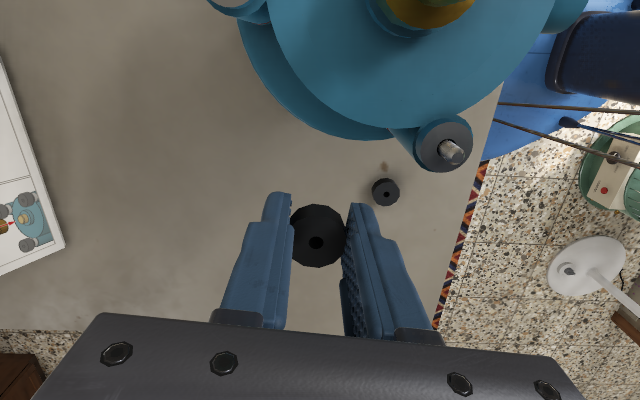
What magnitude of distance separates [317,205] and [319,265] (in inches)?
1.10

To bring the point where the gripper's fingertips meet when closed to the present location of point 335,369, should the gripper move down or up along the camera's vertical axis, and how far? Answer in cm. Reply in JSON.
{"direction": "down", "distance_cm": 2.0}

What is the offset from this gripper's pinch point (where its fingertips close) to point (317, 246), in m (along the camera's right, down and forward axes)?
(0.000, 0.010, -0.007)

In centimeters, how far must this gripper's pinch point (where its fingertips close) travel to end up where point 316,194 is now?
19.3

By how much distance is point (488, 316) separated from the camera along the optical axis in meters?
1.540

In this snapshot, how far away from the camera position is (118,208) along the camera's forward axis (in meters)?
0.347

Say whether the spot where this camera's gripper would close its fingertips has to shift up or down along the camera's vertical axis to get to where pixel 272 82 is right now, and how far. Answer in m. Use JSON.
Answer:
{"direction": "up", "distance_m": 0.072}

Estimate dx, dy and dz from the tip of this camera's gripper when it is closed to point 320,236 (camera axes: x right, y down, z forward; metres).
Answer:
(0.002, 0.005, -0.011)

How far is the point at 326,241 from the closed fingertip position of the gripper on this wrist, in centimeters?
1.3

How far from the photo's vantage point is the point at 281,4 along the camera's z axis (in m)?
0.101

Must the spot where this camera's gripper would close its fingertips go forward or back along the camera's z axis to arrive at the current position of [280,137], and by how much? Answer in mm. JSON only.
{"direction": "forward", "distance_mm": 163}

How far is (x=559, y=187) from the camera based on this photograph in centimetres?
124.2

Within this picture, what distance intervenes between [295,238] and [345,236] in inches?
0.87

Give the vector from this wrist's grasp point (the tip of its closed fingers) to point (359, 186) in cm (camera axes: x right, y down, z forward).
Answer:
(4.4, -2.5, 18.9)

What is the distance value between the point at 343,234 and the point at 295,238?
0.021 meters

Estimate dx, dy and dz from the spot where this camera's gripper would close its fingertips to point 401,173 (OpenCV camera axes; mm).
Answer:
(87, -39, 184)

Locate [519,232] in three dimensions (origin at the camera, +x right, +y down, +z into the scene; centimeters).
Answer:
(82.4, 13.4, 133.0)

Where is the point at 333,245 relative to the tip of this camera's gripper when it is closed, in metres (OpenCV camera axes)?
(0.008, 0.009, -0.009)

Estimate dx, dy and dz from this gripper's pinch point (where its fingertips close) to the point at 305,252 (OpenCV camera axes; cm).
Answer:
(-0.5, 1.3, -0.8)

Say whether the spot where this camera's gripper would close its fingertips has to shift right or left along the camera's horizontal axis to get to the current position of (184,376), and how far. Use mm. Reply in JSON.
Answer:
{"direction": "left", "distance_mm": 21}
